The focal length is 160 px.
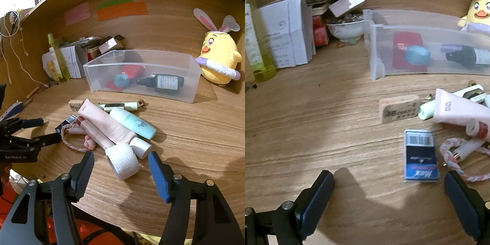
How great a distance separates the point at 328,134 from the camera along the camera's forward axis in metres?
0.156

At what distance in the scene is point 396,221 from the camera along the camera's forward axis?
0.314 feet

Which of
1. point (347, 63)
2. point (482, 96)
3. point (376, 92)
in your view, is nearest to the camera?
point (482, 96)

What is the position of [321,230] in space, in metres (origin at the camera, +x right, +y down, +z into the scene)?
(-0.037, 0.078, 0.094)

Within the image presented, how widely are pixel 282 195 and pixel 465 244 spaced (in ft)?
0.495

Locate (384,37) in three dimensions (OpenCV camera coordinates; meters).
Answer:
(0.017, -0.101, 0.170)

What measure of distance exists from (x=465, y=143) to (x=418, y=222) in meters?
0.077

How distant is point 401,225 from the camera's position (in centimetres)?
9.3

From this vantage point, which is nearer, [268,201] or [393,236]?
[393,236]

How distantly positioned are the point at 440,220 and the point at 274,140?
176mm

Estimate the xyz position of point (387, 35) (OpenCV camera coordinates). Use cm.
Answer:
(2.1, -10.3, 16.8)

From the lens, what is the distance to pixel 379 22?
28.6cm

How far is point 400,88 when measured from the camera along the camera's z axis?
0.199 metres

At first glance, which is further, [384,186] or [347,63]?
[347,63]

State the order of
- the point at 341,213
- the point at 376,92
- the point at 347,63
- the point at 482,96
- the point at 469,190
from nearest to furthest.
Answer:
the point at 469,190
the point at 341,213
the point at 482,96
the point at 376,92
the point at 347,63

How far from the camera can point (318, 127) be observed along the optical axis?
6.43 inches

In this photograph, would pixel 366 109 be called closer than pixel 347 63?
Yes

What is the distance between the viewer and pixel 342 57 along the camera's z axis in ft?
0.919

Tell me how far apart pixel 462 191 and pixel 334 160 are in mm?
104

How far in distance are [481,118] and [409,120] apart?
0.073 meters

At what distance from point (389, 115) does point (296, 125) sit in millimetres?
104

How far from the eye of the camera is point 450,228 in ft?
0.278

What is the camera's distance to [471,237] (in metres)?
0.075
